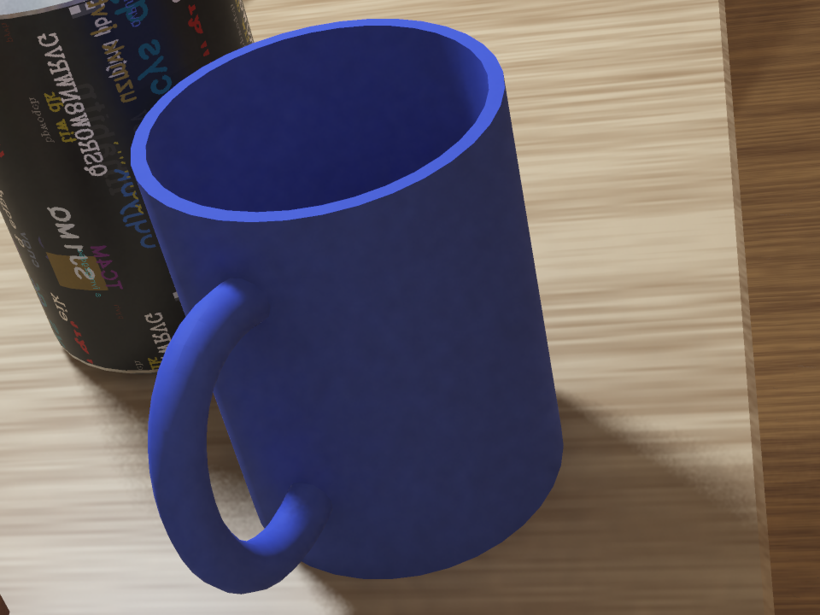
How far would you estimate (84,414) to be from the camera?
359 millimetres

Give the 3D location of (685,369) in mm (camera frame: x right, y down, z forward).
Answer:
(65, 15, 330)

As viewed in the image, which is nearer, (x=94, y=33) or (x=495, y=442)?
(x=495, y=442)

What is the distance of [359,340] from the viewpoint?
257 mm

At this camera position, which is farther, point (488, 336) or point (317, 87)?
point (317, 87)

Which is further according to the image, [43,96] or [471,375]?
[43,96]

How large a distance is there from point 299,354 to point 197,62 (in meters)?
0.09

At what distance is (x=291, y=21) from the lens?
0.52 m

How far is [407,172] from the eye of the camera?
12.36 inches

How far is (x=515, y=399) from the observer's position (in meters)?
0.28

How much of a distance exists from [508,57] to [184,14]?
0.17 metres

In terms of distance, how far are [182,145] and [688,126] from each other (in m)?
0.18

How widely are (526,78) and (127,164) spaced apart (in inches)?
6.67

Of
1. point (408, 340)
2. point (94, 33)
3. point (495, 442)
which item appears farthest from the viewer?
point (94, 33)

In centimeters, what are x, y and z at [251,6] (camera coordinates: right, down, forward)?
(-6.0, -11.4, 53.4)

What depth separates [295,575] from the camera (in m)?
0.30

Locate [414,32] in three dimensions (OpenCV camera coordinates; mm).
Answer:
(1, -56, 289)

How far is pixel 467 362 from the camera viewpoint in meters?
0.27

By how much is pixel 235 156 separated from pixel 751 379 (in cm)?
12.8

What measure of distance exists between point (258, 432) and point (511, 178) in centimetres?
7.2

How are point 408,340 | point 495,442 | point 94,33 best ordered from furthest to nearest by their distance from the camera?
point 94,33
point 495,442
point 408,340

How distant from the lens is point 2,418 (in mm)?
364

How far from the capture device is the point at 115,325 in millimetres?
352
